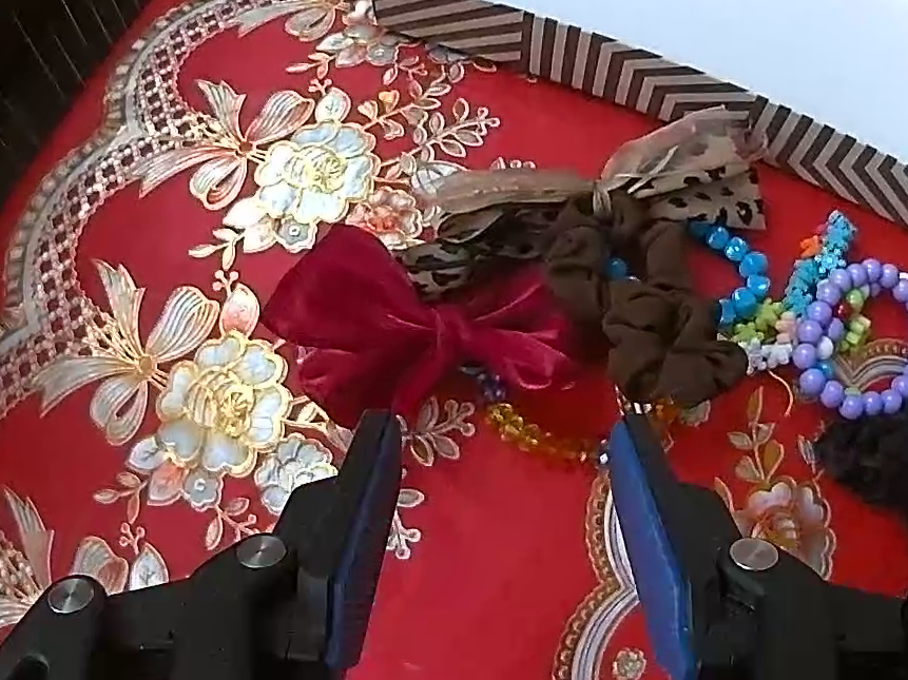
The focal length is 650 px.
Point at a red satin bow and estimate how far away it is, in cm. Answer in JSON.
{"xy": [379, 347], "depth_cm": 19.6}
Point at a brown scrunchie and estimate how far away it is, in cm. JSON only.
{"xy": [654, 324], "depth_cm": 19.5}
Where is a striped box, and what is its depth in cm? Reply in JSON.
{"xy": [560, 53], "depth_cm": 26.5}
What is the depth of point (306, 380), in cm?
19.2
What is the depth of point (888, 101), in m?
0.295
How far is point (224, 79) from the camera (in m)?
0.285
